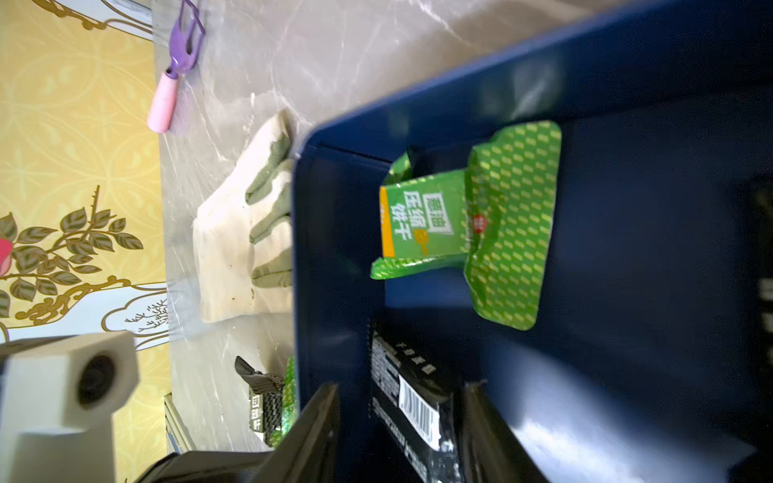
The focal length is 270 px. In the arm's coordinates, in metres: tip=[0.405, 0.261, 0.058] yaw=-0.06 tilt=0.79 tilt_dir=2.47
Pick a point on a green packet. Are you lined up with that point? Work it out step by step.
Green packet: at (497, 197)
Spot straight below the gripper: (416, 380)
Error right in the image ~ 0.023 m
Error up in the image ~ 0.067 m
Image right, in the arm's axes = (cos(yaw), sin(yaw)) = (cos(-0.06), sin(-0.06)) = (0.998, -0.060)
Image up, in the arm's axes = (-sin(yaw), cos(yaw)) = (0.060, 0.998)
Move = error right * image right + error up * image up = 0.023 * (0.998, -0.060) + 0.067 * (0.060, 0.998) = (0.027, 0.065) m
New position = tip + move = (0.405, 0.261) + (0.027, 0.065) = (0.432, 0.326) m
Distance to move = sqrt(0.027**2 + 0.065**2) = 0.070 m
Lined up (within 0.02 m)? 0.070 >= 0.02, so no
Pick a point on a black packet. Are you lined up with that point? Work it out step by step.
Black packet: at (417, 395)
Spot straight below the gripper: (416, 380)
Error right in the image ~ 0.002 m
Error up in the image ~ -0.004 m
Image right, in the arm's axes = (cos(yaw), sin(yaw)) = (cos(-0.06), sin(-0.06)) = (0.998, -0.060)
Image up, in the arm's axes = (-sin(yaw), cos(yaw)) = (0.060, 0.998)
Move = error right * image right + error up * image up = 0.002 * (0.998, -0.060) + (-0.004) * (0.060, 0.998) = (0.002, -0.004) m
New position = tip + move = (0.405, 0.261) + (0.002, -0.004) = (0.407, 0.257) m
Distance to move = sqrt(0.002**2 + (-0.004)**2) = 0.004 m
Lined up (within 0.02 m)? 0.004 < 0.02, so yes
